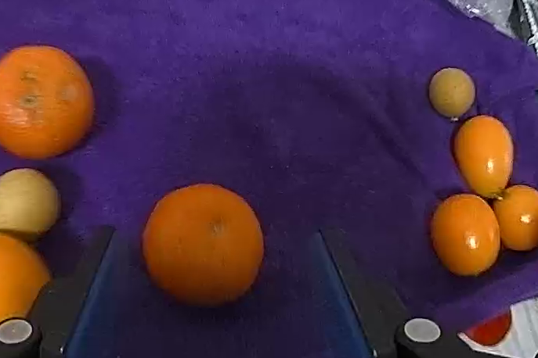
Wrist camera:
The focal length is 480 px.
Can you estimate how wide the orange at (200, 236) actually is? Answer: 3.9 centimetres
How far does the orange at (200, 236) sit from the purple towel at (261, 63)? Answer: 11.0 centimetres
